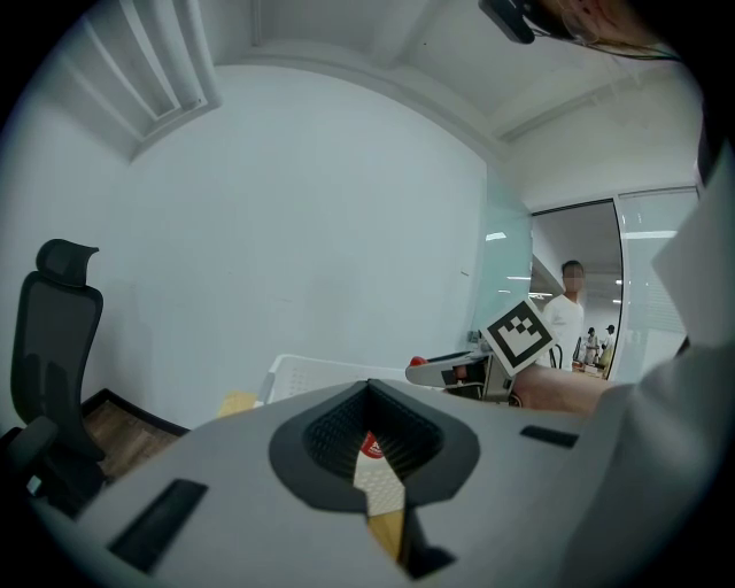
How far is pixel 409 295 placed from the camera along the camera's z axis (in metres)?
0.941

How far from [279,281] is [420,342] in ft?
2.753

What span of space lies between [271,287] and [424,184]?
1.019 meters

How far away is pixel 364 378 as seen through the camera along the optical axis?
0.396m

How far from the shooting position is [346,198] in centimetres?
78.1

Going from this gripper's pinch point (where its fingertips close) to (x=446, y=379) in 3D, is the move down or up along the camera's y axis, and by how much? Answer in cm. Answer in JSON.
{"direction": "down", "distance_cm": 5.5}

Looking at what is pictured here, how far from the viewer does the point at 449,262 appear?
1.021m

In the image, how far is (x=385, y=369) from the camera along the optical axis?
0.416 m

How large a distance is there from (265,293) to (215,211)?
1.472 feet

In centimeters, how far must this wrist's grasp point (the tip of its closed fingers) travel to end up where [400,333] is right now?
86.9

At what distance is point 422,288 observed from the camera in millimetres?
967

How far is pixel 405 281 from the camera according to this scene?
928 millimetres

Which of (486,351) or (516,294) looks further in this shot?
(516,294)

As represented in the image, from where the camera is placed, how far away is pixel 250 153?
601 mm

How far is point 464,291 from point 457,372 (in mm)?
1064

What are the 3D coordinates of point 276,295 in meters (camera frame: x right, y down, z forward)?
(-0.397, 0.006, 0.717)

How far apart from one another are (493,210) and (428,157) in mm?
633

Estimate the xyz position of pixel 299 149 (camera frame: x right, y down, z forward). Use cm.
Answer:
(-32.8, -71.1, 67.6)

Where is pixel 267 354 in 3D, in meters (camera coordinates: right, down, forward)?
(-0.458, 0.279, 0.718)

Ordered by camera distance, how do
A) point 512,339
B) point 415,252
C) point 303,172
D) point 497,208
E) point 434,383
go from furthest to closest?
point 497,208, point 415,252, point 303,172, point 434,383, point 512,339

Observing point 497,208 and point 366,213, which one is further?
point 497,208

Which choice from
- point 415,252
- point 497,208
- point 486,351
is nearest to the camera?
point 486,351

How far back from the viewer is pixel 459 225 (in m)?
1.031

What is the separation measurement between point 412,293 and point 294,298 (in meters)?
0.616

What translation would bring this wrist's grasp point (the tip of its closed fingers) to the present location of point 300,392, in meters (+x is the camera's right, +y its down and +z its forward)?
(-0.157, 0.169, 0.240)

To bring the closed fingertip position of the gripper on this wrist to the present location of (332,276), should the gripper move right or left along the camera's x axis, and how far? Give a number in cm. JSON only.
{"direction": "left", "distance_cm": 16.4}

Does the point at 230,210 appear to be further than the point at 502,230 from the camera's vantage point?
No
